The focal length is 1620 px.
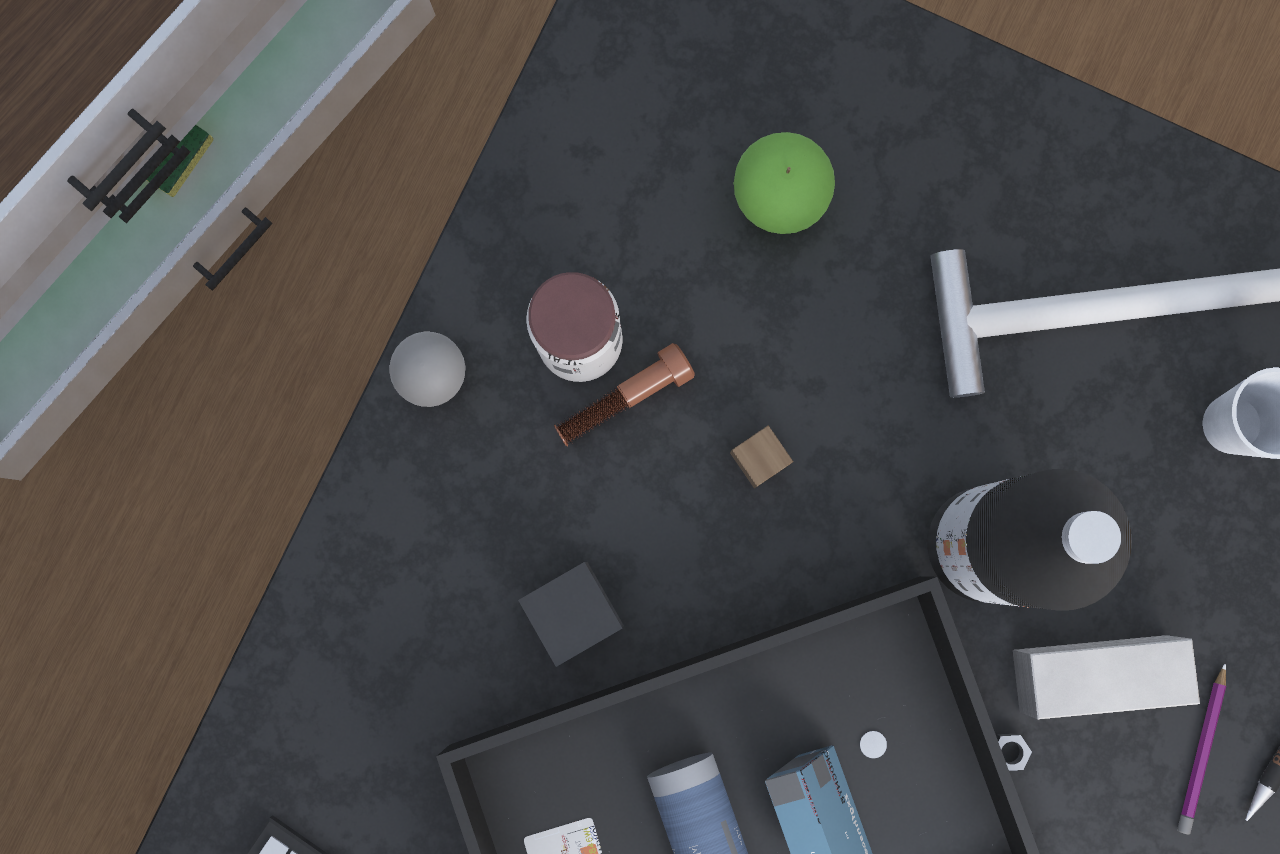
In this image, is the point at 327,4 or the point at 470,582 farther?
the point at 327,4

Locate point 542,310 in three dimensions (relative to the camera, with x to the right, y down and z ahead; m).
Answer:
(-0.068, -0.081, 1.127)

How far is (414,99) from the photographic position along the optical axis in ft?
6.75

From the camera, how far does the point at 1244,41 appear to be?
2054 millimetres

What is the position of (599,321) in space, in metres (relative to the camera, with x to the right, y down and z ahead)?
(-0.028, -0.073, 1.126)

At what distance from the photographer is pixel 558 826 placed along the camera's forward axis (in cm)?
122.1

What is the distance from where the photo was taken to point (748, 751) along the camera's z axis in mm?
1225

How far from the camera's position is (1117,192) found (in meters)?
1.26

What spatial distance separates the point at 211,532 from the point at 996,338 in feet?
3.70

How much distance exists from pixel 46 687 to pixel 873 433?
1.22m

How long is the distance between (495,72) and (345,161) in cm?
22.1

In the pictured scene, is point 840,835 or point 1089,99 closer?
point 840,835

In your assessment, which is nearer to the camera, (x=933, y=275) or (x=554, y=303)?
(x=554, y=303)

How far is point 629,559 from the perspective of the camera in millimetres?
1241

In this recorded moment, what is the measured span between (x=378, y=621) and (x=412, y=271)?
87.6 cm

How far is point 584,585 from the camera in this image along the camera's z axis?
118.4 cm

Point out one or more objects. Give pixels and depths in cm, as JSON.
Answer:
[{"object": "nut", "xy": [1022, 750], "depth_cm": 121.5}, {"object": "coin", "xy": [873, 744], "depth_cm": 122.2}]

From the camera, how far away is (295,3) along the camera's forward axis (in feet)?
5.88
